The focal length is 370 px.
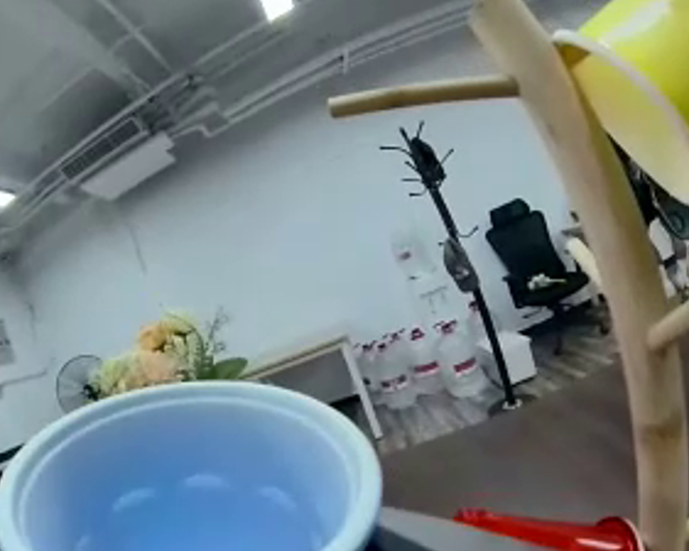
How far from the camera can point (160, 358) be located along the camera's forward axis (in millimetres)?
313

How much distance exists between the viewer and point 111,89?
261.1cm

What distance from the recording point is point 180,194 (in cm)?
337.4

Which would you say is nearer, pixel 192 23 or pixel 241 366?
pixel 241 366

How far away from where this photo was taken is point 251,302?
3.306 meters

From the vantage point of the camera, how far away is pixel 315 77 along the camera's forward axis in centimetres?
299.2

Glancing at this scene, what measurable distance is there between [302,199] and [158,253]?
4.975 ft

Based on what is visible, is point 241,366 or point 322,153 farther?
point 322,153

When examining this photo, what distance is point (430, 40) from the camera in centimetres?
341.2

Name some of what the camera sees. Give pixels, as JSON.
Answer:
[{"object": "blue cup", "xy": [185, 532]}]

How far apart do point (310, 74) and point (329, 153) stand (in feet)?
2.291

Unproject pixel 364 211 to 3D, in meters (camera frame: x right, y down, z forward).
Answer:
(0.178, -0.547, 3.335)

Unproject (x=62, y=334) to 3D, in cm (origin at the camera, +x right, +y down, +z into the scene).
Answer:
(-313.9, 63.8, 332.2)

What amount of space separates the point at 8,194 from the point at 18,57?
1071mm

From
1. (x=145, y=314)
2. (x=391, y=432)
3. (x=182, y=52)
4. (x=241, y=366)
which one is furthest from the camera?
(x=145, y=314)

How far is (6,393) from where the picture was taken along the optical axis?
260.7cm

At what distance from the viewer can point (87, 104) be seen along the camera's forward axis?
100.80 inches

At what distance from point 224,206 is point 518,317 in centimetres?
274.4
